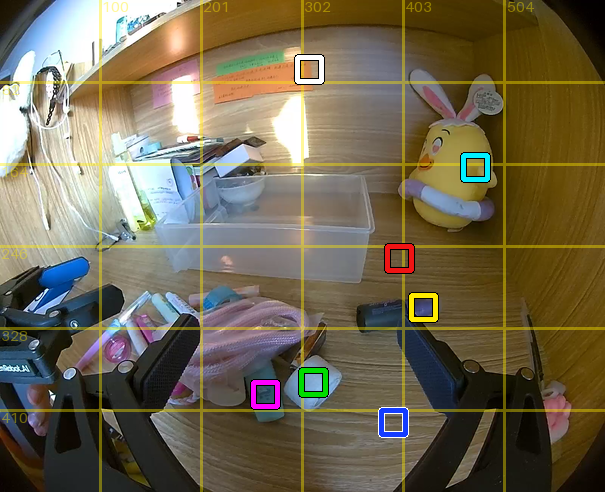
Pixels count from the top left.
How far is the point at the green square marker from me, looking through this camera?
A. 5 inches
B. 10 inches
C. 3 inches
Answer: A
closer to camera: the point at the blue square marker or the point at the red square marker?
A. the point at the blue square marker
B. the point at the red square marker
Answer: A
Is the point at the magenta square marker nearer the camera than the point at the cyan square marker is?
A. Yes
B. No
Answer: A
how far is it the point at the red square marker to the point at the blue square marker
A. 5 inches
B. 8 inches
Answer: B
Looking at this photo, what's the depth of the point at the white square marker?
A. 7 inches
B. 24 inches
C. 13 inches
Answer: C
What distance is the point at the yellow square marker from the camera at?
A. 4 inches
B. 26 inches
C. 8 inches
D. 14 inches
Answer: C
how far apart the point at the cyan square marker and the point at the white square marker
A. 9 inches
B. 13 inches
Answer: B
